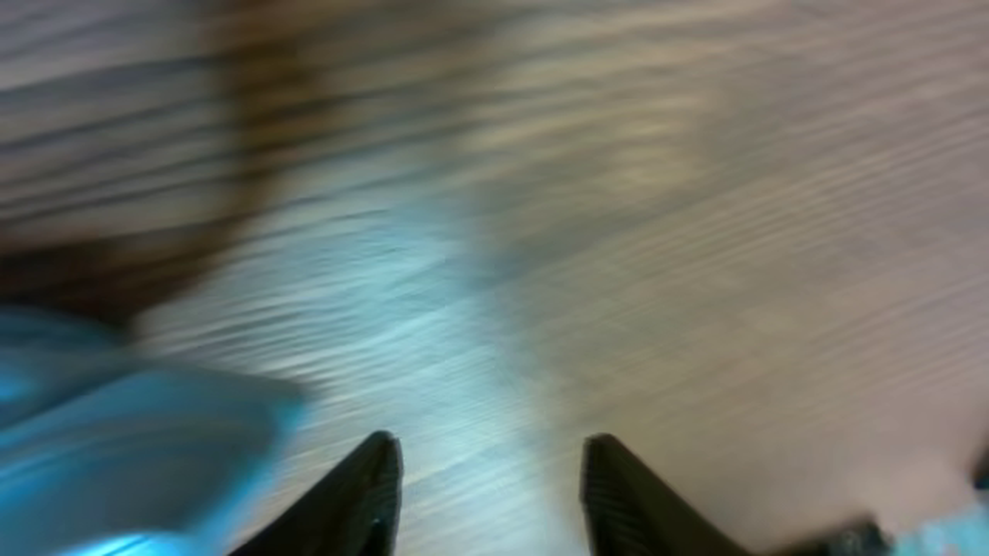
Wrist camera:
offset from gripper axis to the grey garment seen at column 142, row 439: Left: 10 cm and down: 3 cm.
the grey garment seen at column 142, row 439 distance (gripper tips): 10 cm.
